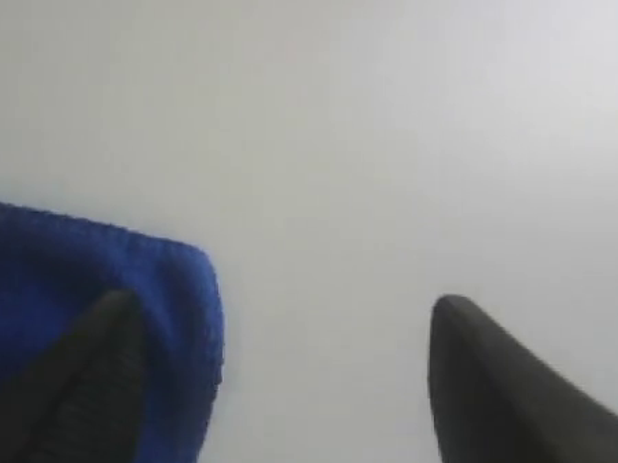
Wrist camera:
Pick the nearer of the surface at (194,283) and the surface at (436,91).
the surface at (194,283)

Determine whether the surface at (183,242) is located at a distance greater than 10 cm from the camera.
yes

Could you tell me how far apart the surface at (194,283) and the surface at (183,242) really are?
approximately 1.2 cm

